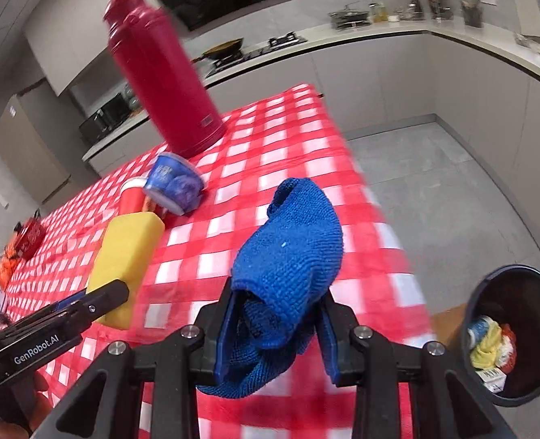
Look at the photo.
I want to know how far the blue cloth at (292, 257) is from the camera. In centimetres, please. 8.6 centimetres
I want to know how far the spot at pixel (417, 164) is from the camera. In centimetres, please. 139.3 centimetres
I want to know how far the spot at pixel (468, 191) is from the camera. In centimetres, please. 111.0 centimetres
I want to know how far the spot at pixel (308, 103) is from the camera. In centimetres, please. 43.4 centimetres
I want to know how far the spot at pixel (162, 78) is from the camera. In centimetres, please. 34.8 centimetres
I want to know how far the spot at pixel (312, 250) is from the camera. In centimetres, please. 9.0 centimetres
